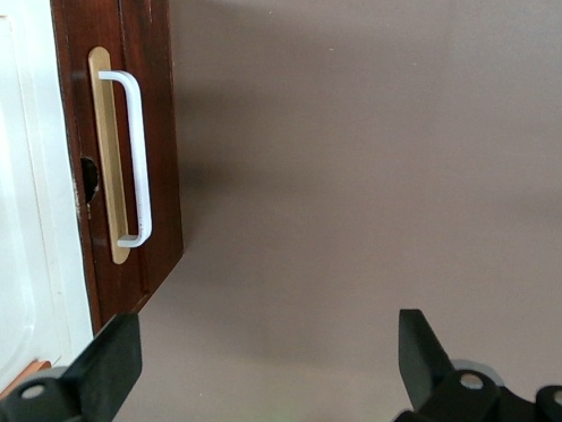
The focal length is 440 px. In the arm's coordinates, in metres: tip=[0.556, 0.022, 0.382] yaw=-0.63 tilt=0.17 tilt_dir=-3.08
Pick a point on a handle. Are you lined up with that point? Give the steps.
Handle: pixel (139, 160)
Where the gripper would land: (329, 113)
Gap right in the picture: about -0.167 m
Gap up in the picture: about -0.020 m
Picture right, in the arm's axes = (cos(yaw), sin(yaw)) = (cos(-0.63), sin(-0.63)) = (0.808, -0.589)
Picture up, in the arm's axes = (-sin(yaw), cos(yaw)) = (0.589, 0.808)
Move = gap right * picture right + gap up * picture up = -0.167 * (0.808, -0.589) + (-0.020) * (0.589, 0.808) = (-0.147, 0.082) m
Goal = tip + move = (0.556, 0.022) + (-0.147, 0.082) = (0.409, 0.104) m
Distance to move = sqrt((-0.147)^2 + 0.082^2) = 0.168 m
Lined up (within 0.02 m)? 0.168 >= 0.02, so no
